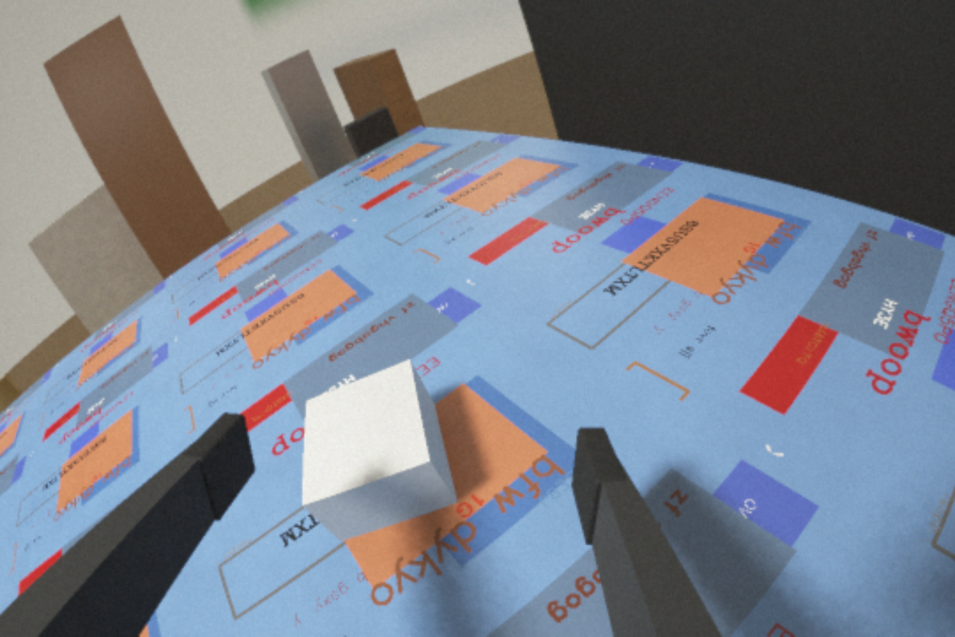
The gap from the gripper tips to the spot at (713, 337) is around 0.14 m.
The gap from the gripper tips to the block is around 0.04 m.
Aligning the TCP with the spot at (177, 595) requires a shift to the left.
